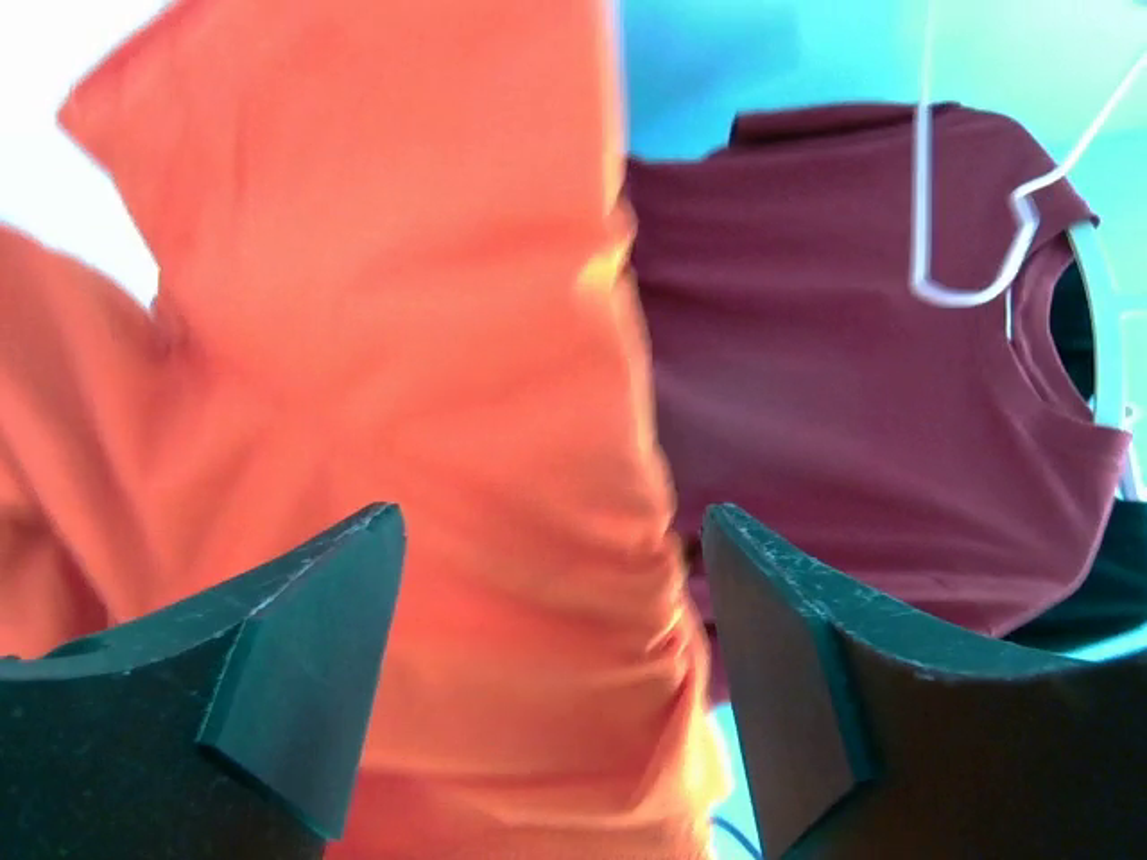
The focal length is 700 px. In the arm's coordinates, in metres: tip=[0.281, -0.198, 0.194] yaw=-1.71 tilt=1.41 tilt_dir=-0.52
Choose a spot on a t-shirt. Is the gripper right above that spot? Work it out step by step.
T-shirt: pixel (925, 448)
Where the gripper would land: (38, 555)
Gap right in the picture ≈ 0.363 m
Gap up in the picture ≈ 0.090 m
Picture right, in the arm's axes = (cos(yaw), sin(yaw)) = (cos(-1.71), sin(-1.71)) = (-0.139, -0.990)
Picture up, in the arm's axes = (-sin(yaw), cos(yaw)) = (0.990, -0.139)
Move = gap right · picture right + gap up · picture up = 0.363 · (-0.139, -0.990) + 0.090 · (0.990, -0.139) = (0.039, -0.372) m
Goal = tip + move = (0.281, -0.198) + (0.039, -0.372) = (0.320, -0.570) m
Length of the move = √(0.039² + (-0.372)²) = 0.374 m
Lined up (within 0.02 m)? 0.374 ≥ 0.02, so no
